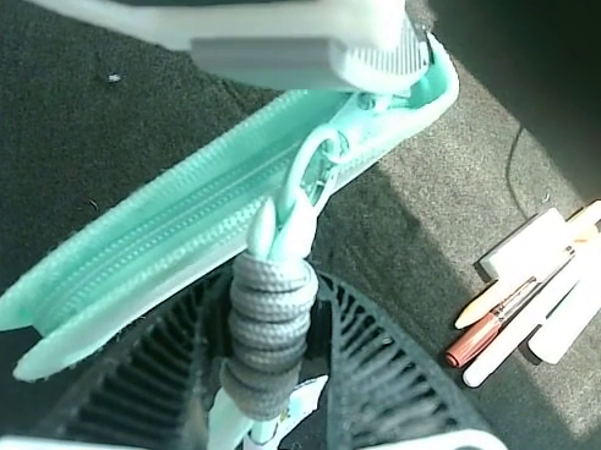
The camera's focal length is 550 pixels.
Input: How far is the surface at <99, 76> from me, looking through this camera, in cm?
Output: 31.9 cm from the camera.
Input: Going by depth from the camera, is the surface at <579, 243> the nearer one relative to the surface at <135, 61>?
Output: No.
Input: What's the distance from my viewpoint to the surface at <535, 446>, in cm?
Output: Somewhere near 35.3 cm.
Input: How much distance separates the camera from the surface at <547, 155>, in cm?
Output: Approximately 39.3 cm.
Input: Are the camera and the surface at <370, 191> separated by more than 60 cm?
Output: No.
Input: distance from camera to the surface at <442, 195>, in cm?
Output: 37.2 cm from the camera.
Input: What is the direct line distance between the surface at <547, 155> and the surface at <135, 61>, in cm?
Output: Roughly 28.4 cm in a straight line.
